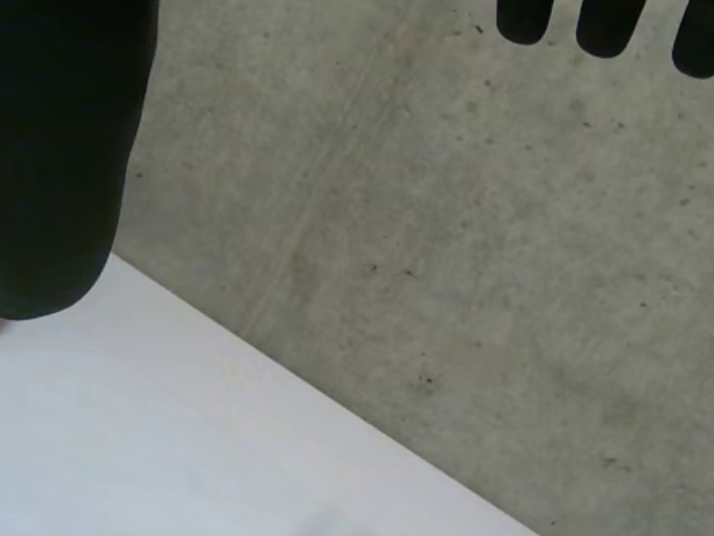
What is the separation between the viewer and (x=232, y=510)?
18.59 inches

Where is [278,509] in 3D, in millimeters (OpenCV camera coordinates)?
(-59, 183, 498)

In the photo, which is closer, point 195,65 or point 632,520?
point 632,520

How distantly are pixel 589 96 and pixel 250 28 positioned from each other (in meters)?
0.381

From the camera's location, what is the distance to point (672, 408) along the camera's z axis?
609 mm

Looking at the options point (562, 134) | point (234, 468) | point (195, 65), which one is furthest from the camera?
point (195, 65)

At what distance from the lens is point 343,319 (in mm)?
717

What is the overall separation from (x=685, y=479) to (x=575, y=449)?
0.359ft

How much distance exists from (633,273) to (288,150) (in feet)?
1.286

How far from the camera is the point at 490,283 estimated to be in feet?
2.163

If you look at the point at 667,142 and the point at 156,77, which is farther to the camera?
the point at 156,77

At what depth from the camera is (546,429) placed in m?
0.652

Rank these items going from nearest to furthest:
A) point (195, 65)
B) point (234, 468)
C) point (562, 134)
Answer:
point (234, 468)
point (562, 134)
point (195, 65)

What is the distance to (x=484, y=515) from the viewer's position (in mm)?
644

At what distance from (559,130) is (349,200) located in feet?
0.765

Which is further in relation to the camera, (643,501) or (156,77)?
(156,77)

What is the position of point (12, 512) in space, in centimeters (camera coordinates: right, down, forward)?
(-19.6, 13.9, 38.5)

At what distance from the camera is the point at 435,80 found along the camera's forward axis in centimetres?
66.1

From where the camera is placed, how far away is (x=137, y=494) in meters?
0.443

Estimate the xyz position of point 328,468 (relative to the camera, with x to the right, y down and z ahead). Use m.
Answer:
(-0.025, 0.181, 0.587)

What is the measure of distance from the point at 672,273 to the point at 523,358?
0.170 m

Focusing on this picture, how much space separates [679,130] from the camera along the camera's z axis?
586 mm

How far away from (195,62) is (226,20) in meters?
0.061
